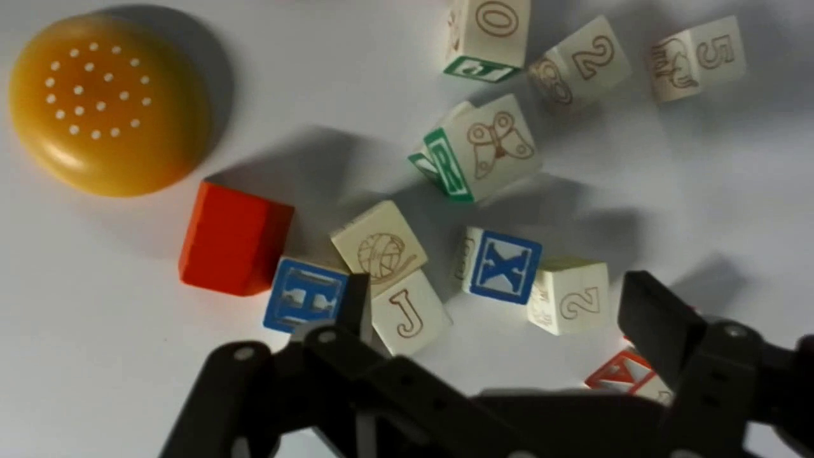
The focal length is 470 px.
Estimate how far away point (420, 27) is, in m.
0.221
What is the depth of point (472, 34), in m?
0.196
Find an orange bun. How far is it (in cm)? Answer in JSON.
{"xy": [105, 105], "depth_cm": 17.7}
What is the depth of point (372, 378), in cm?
9.2
